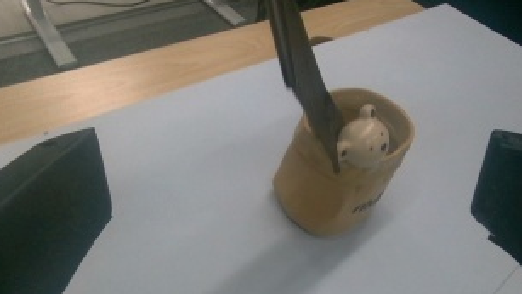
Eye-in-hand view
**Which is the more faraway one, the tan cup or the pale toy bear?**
the tan cup

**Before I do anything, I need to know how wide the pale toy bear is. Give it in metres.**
~0.026 m

